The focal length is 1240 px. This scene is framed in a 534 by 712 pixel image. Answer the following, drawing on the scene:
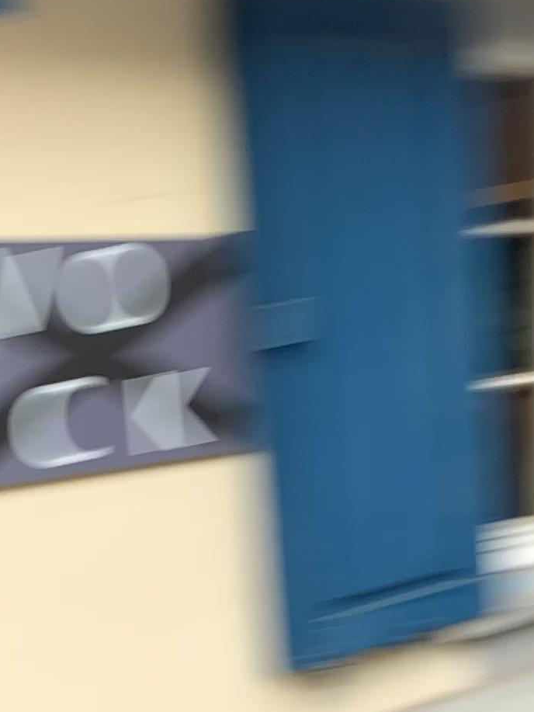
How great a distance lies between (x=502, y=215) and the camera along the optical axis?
10.2ft

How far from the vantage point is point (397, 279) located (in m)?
2.50

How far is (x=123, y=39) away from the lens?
2181mm

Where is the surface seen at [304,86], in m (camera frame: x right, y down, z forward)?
(0.07, -0.49, 2.36)

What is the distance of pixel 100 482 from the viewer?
2.10m

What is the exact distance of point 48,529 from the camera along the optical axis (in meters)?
2.04

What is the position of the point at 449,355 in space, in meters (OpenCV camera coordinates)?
(0.38, 0.00, 2.59)

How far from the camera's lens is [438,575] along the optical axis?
257 cm

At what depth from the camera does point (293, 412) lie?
91.5 inches

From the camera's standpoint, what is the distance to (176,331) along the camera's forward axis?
220 cm

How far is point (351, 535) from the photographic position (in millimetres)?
2406
